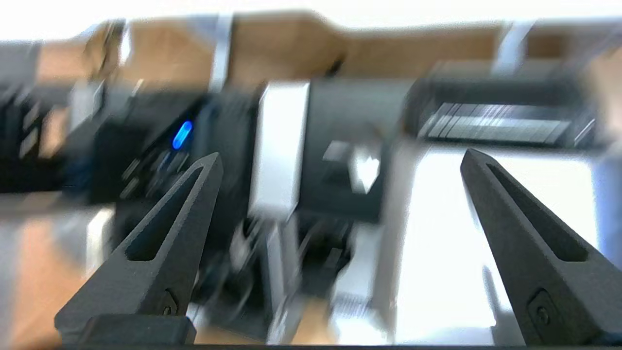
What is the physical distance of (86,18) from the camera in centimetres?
41.2

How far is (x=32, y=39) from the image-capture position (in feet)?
1.467

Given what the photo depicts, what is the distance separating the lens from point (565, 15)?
27.4 centimetres

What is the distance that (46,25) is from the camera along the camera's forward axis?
1.406 ft

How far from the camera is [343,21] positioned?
317mm

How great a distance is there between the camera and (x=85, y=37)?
0.430 m
